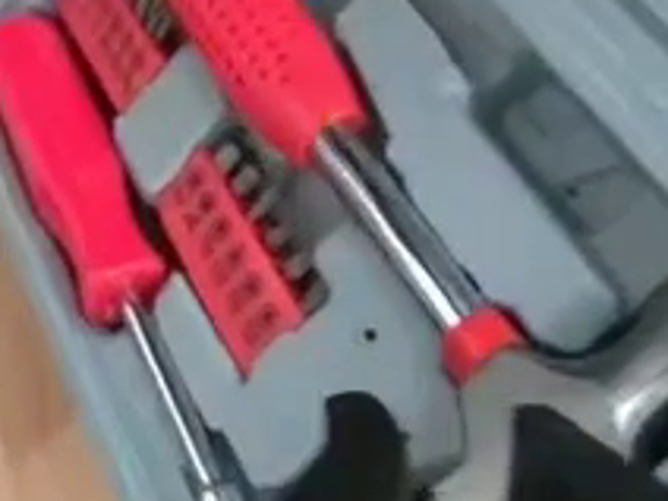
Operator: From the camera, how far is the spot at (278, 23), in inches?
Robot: 7.9 inches
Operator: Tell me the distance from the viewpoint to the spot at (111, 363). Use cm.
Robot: 20.8 centimeters
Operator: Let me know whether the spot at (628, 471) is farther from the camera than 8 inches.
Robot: no
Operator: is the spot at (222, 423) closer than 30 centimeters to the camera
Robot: yes
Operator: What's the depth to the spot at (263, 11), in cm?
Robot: 20.2 centimeters
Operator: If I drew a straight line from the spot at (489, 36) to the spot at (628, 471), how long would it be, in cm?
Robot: 10.7 centimeters
